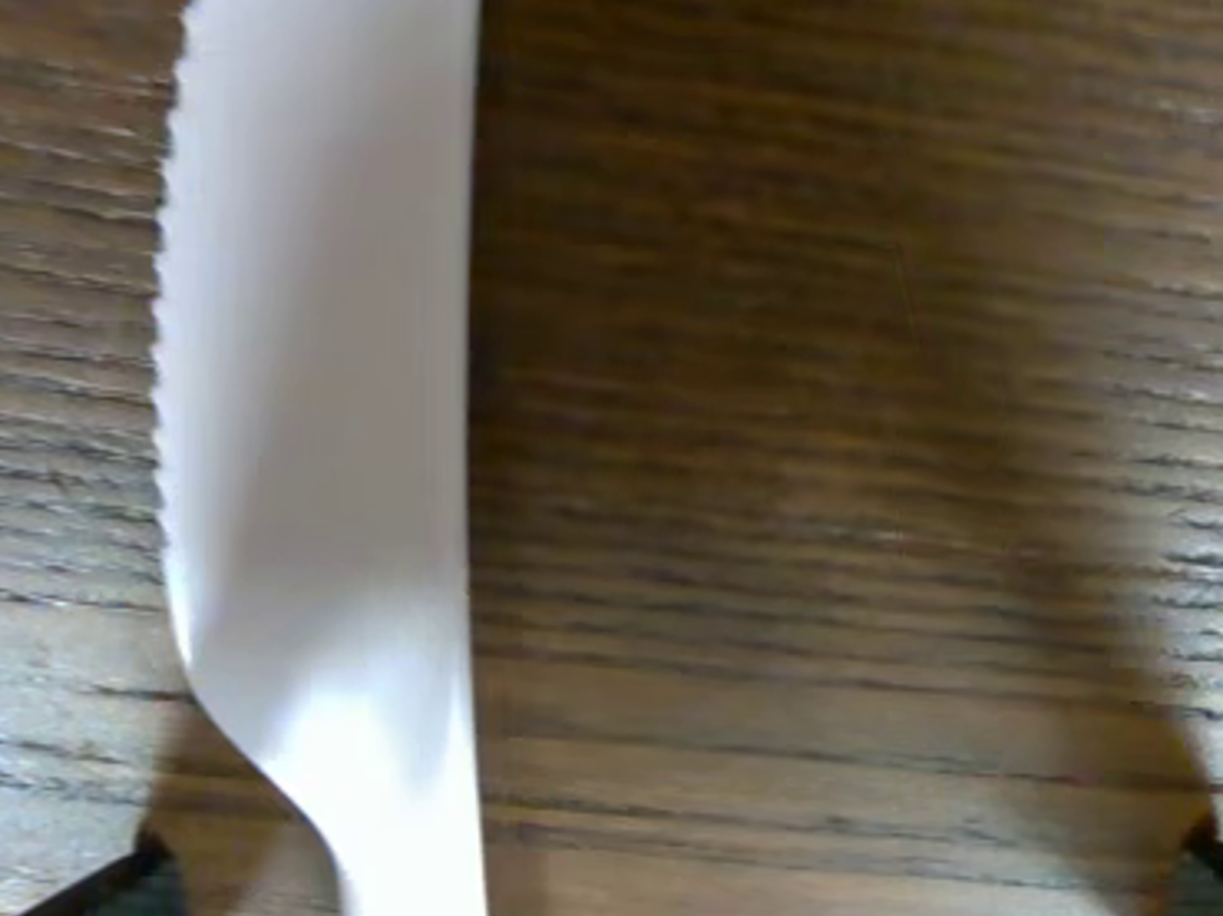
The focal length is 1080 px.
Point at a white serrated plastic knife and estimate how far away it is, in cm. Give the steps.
Position in the image: (309, 395)
Edges: (166, 527), (464, 519)
Size in the image = sqrt((464 - 166)^2 + (527 - 519)^2) = 298 px
True size: about 2.2 cm
Distance from the camera = focal length * true size / size in the image = 1080 * 2.2 / 298 = 8.0 cm
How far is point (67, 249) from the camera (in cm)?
7.1
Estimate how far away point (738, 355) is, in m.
0.075
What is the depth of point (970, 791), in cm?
9.2
